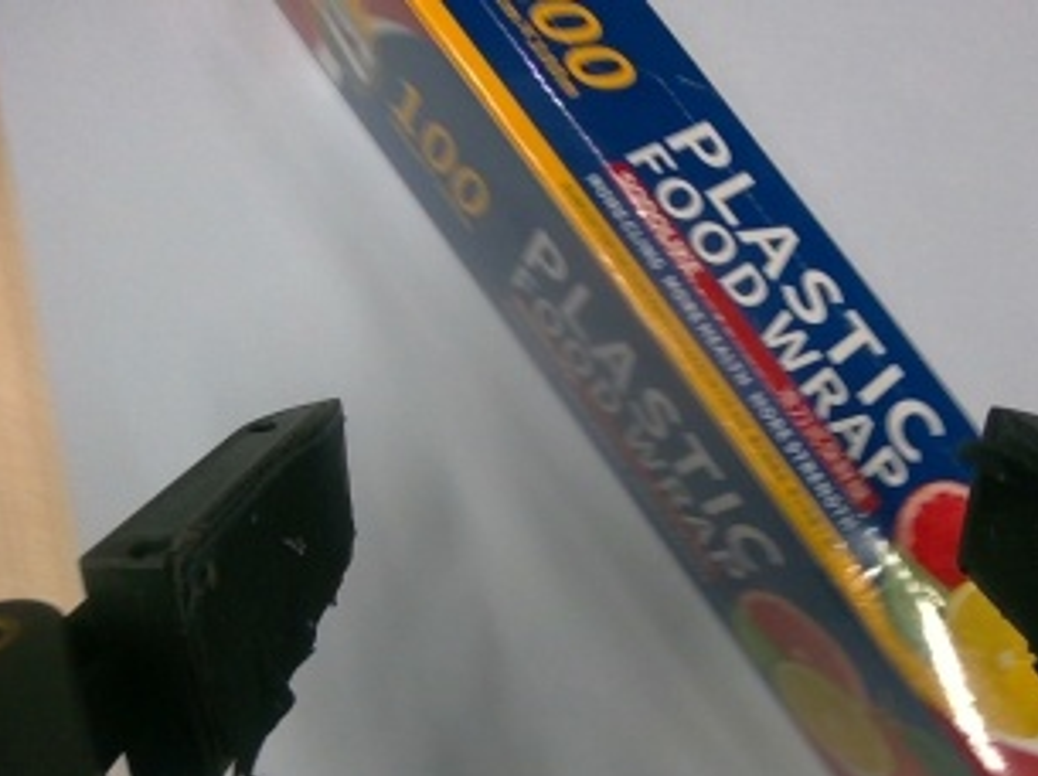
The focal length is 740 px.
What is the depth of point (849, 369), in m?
0.152
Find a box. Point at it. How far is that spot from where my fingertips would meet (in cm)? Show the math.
Where the fingertips would meet: pixel (639, 451), depth ~ 11.2 cm
Box: pixel (770, 416), depth ~ 14.3 cm
Forward = object depth - fingertip depth = 14.3 - 11.2 = 3.1 cm
Right of the fingertips ~ 2.8 cm
Down from the fingertips ~ -0.5 cm
Distance = sqrt(forward**2 + right**2 + down**2) = sqrt(3.1**2 + 2.8**2 + (-0.5)**2) = 4.2 cm
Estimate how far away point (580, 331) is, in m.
0.163
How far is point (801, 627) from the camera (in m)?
0.156
